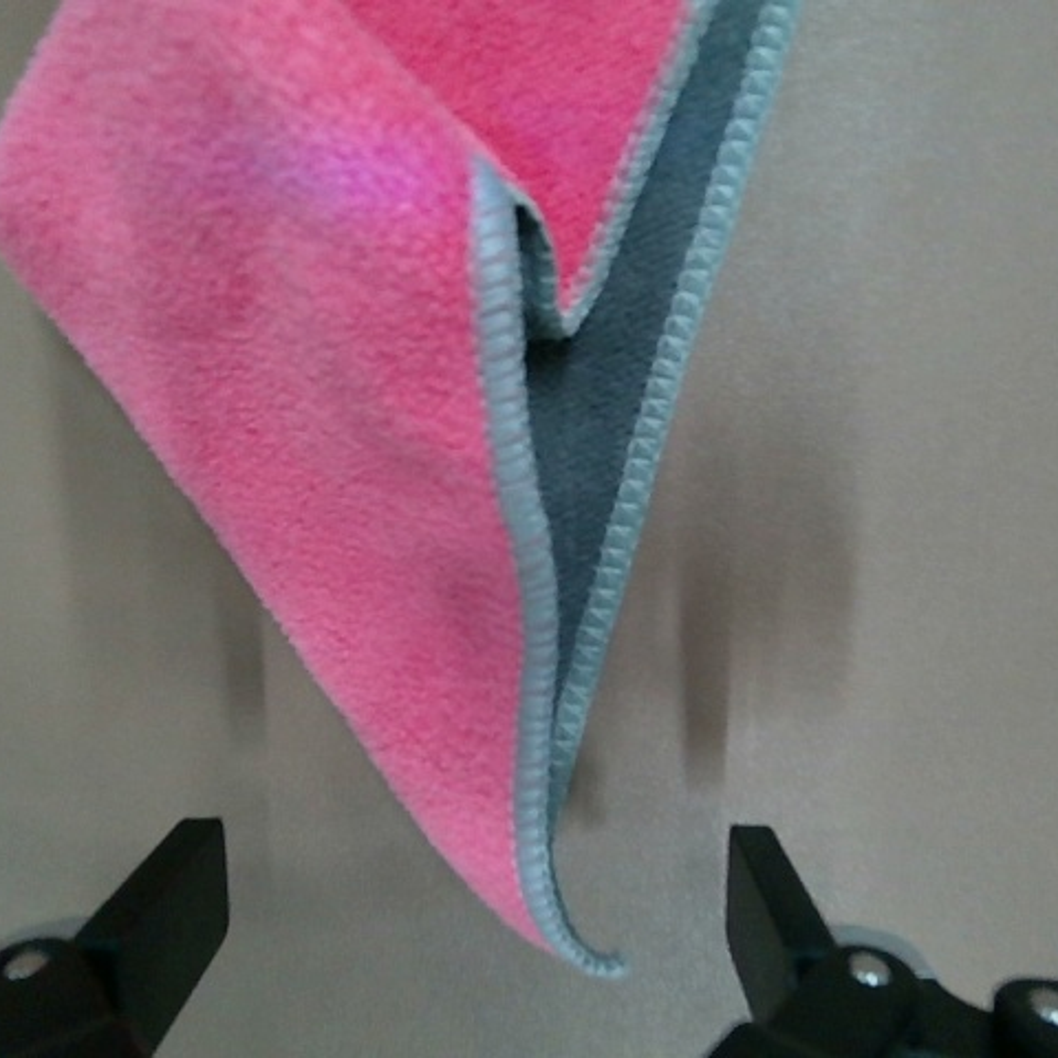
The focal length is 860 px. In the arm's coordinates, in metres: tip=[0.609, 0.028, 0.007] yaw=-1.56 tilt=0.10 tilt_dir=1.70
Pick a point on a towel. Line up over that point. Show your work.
Towel: pixel (382, 254)
Spot straight below the gripper: (484, 842)
Gap right in the picture ≈ -0.004 m
Gap up in the picture ≈ 0.102 m
Picture right, in the arm's axes = (cos(yaw), sin(yaw)) = (cos(-1.56), sin(-1.56)) = (0.011, -1.000)
Picture up, in the arm's axes = (-sin(yaw), cos(yaw)) = (1.000, 0.011)
Move = gap right × picture right + gap up × picture up = -0.004 × (0.011, -1.000) + 0.102 × (1.000, 0.011) = (0.102, 0.005) m
Goal = tip + move = (0.609, 0.028) + (0.102, 0.005) = (0.711, 0.033) m
Length of the move = √(0.102² + 0.005²) = 0.102 m
Lined up before the move (within 0.02 m)? 0.102 ≥ 0.02, so no
